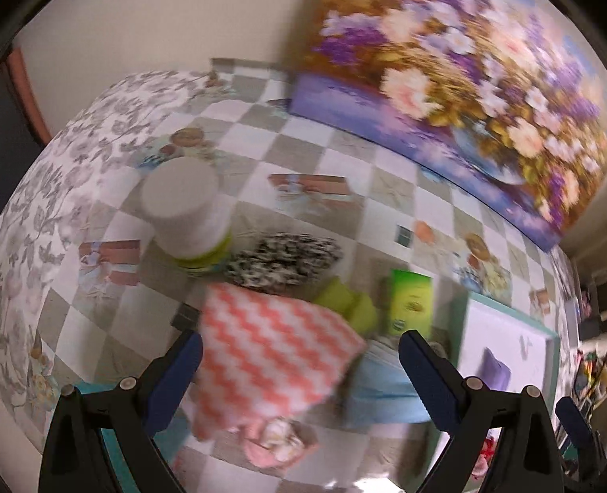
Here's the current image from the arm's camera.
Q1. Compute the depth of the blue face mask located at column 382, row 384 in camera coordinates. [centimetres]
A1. About 17.2 cm.

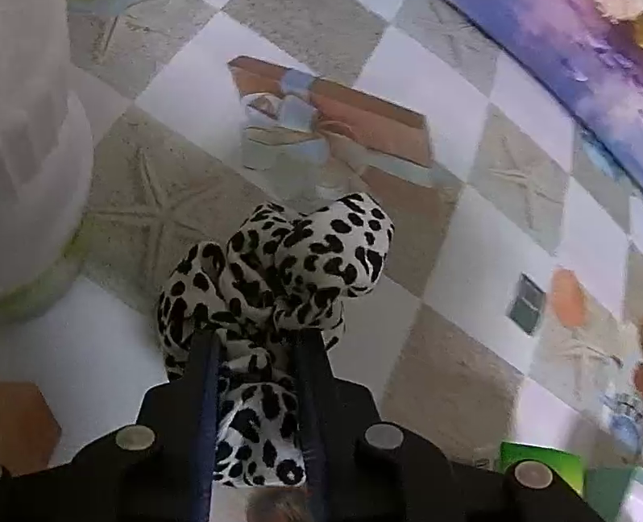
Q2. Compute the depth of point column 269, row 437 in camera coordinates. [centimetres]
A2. About 11.2 cm.

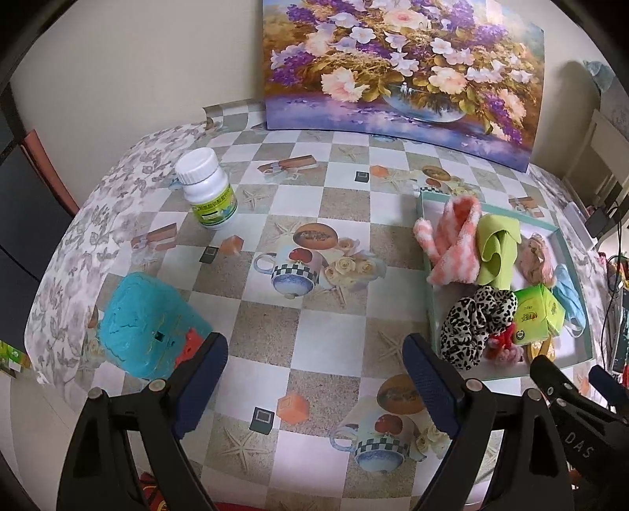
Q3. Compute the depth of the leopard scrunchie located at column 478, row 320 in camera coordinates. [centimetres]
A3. About 19.1 cm.

